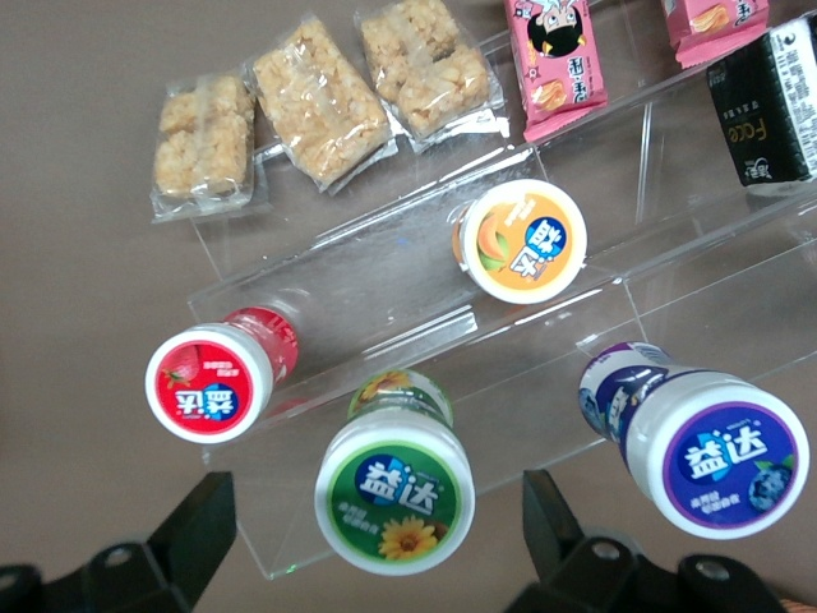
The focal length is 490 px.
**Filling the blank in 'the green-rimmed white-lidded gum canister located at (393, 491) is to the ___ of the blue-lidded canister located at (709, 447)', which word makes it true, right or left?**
left

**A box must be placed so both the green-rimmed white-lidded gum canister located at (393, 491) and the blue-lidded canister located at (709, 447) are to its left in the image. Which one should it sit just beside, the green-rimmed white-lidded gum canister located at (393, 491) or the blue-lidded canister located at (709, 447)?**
the blue-lidded canister

